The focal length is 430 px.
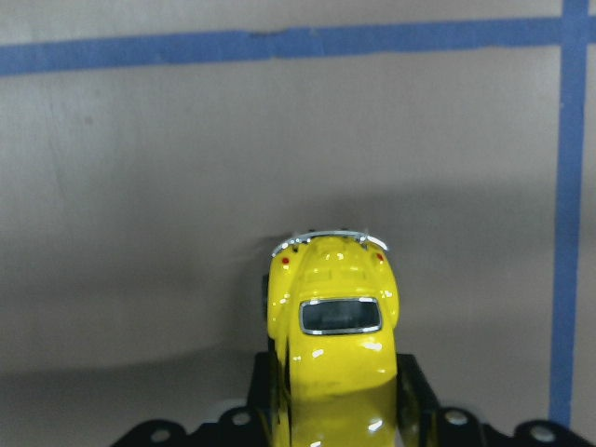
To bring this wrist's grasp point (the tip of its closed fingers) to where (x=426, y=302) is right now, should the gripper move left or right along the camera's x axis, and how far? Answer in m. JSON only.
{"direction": "right", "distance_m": 0.039}

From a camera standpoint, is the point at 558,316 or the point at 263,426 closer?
the point at 263,426

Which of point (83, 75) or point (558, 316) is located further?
point (558, 316)

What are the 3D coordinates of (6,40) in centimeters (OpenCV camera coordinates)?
(-10.5, -6.5, 15.2)

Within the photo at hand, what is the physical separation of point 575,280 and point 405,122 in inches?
3.91

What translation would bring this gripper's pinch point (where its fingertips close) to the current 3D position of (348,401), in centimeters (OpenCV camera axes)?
(0.3, -0.3, -2.8)

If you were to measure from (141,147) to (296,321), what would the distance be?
8.7cm

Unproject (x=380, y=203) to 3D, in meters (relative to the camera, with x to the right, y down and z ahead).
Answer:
(0.031, -0.008, 0.169)

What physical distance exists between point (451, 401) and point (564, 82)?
0.138 meters

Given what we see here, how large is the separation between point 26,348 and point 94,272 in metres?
0.043

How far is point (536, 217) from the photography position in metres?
0.174

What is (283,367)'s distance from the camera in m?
0.141

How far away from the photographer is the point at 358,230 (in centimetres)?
17.0

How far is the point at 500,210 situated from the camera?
0.173 m

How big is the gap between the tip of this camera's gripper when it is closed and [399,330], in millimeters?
36

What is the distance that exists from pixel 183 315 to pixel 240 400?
1.78 inches

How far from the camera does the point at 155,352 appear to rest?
17.5 cm

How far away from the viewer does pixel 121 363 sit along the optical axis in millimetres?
175

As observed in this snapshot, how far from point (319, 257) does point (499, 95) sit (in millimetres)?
94

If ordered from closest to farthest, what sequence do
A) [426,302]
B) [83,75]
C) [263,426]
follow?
[263,426] < [83,75] < [426,302]

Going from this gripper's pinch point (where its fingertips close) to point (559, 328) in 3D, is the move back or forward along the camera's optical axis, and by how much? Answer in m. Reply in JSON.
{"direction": "forward", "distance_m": 0.023}

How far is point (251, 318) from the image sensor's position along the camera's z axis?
6.90 inches

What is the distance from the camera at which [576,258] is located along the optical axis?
0.178 metres

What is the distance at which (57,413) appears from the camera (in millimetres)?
178

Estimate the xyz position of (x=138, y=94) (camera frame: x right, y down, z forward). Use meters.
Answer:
(-0.060, -0.047, 0.158)

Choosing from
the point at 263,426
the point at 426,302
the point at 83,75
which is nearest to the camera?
the point at 263,426
